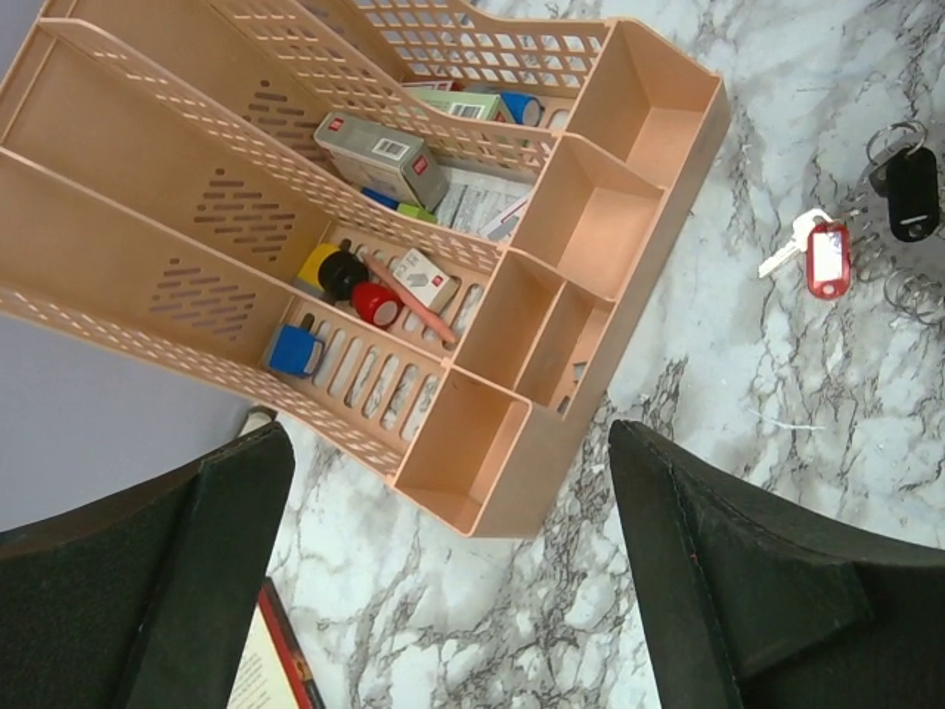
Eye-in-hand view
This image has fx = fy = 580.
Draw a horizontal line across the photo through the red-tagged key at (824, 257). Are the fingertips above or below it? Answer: Below.
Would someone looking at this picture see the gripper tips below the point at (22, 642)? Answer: No.
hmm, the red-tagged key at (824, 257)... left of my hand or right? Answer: Right.
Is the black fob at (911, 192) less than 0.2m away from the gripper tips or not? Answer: No.
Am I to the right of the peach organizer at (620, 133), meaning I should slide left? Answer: No.
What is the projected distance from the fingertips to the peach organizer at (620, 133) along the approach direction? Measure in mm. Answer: 305mm.
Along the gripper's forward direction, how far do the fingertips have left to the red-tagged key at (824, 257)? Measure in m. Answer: 0.183m.
